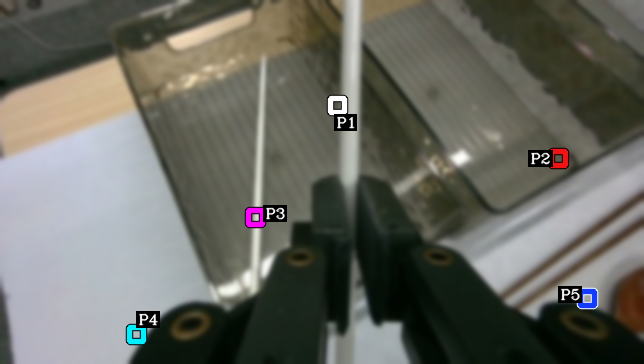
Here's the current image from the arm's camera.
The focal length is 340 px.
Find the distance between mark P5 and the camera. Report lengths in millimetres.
259

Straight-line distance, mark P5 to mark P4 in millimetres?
343

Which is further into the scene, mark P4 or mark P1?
mark P1

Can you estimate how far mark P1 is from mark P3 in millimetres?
132

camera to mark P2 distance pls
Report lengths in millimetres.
304

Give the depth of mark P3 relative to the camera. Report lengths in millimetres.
269

